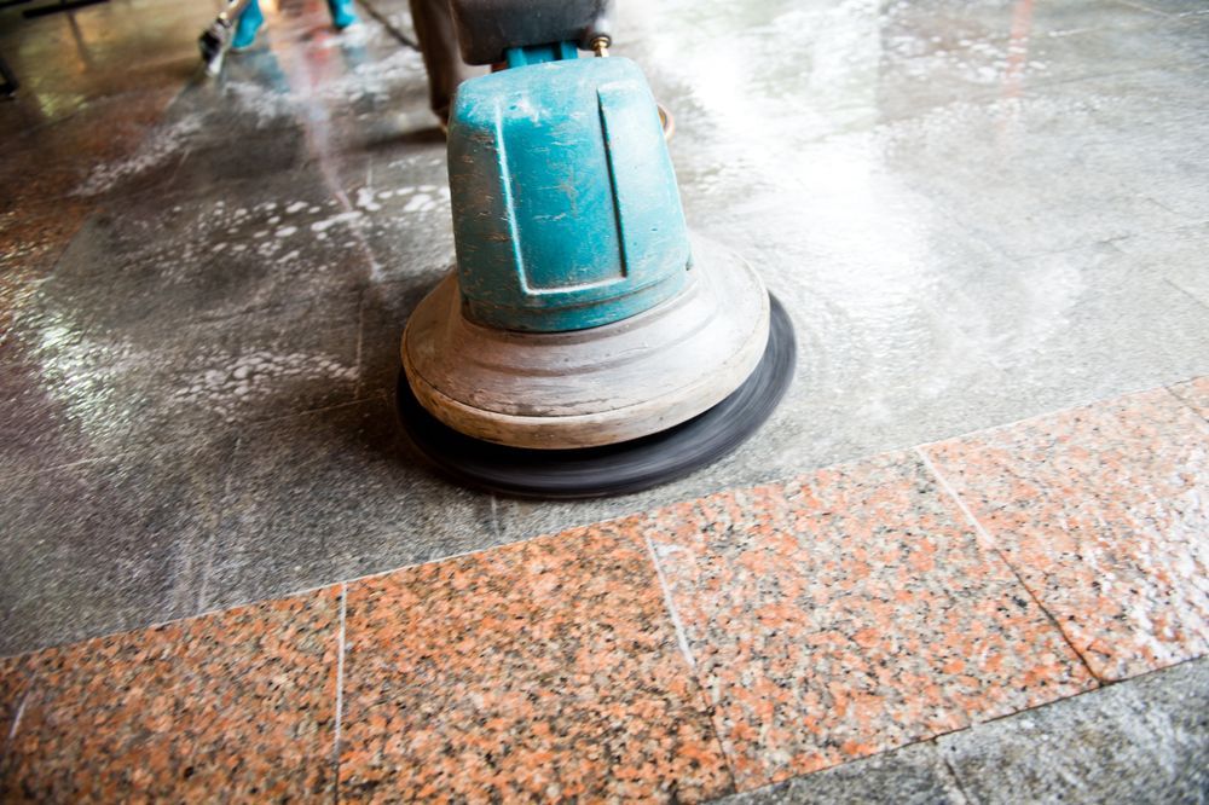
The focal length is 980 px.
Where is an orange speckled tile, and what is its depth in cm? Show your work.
Location: (849, 618)
Edges: (667, 581), (1085, 669)
Size in pixels = sqrt((1085 - 667)**2 + (669 - 581)**2) = 427 px
True size ~ 40.0 cm
Depth = focal length * true size / size in pixels = 980 * 40.0 / 427 = 91.8 cm
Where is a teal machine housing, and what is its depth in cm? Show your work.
Location: (562, 195)
Edges: (543, 47), (582, 328)
Size in pixels = sqrt((582 - 543)**2 + (328 - 47)**2) = 284 px
True size ~ 29.7 cm
Depth = focal length * true size / size in pixels = 980 * 29.7 / 284 = 102.5 cm
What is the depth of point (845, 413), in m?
1.16
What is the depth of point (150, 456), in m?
1.24
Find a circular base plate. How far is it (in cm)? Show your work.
Location: (612, 457)
Edges: (445, 472), (782, 395)
Size in pixels = sqrt((782 - 445)**2 + (472 - 395)**2) = 346 px
True size ~ 39.6 cm
Depth = focal length * true size / size in pixels = 980 * 39.6 / 346 = 112.2 cm
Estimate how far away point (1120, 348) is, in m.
1.19
